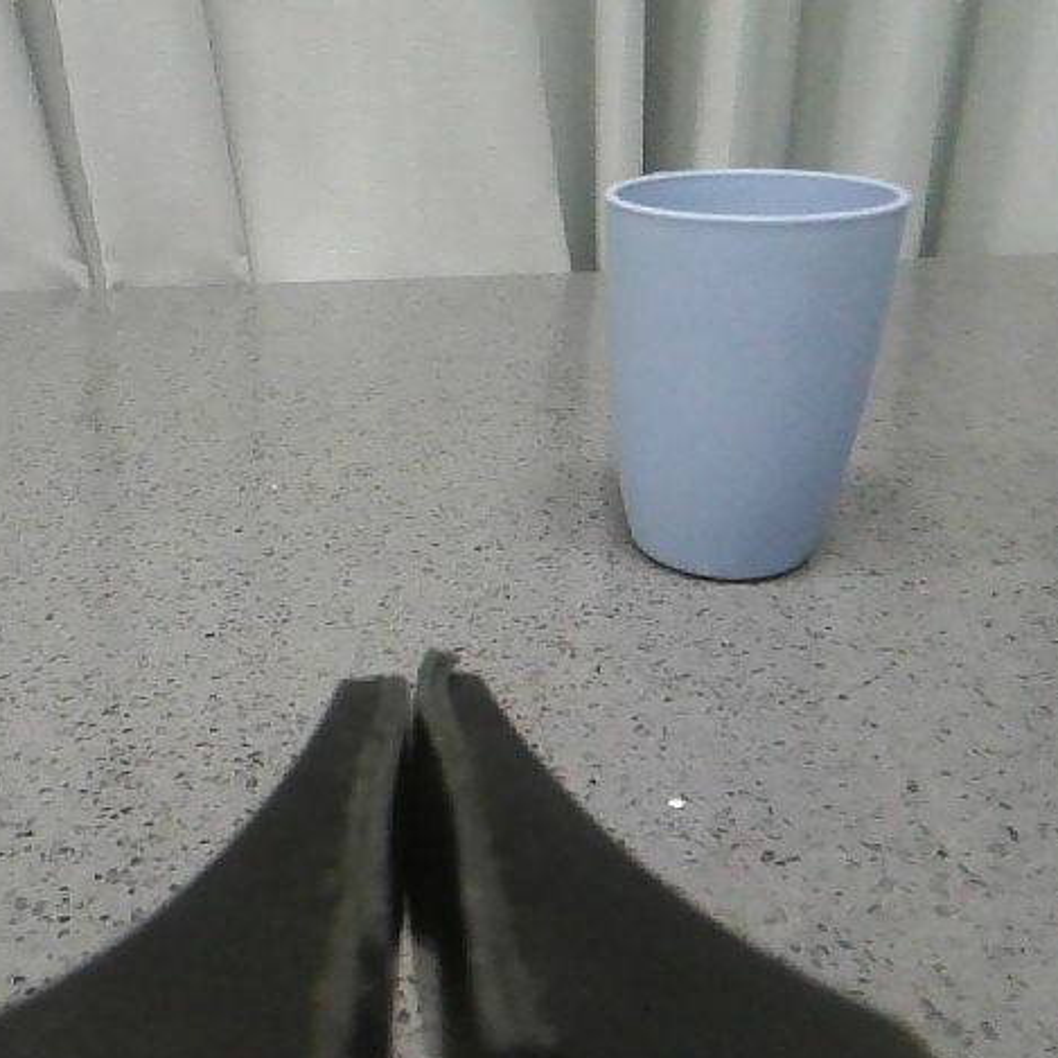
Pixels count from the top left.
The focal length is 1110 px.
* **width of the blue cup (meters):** 0.065
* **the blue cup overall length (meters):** 0.118
